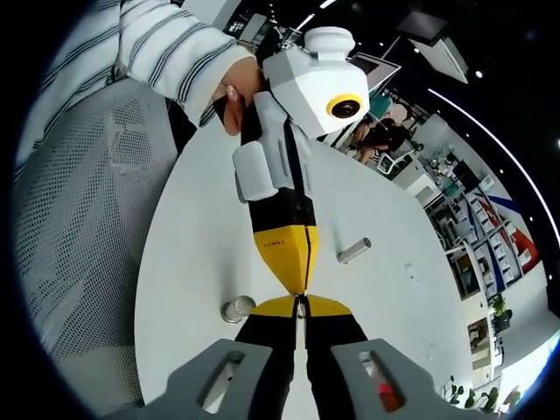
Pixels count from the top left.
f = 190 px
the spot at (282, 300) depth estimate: 10.1 cm
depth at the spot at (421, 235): 64.0 cm
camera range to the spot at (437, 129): 375.5 cm
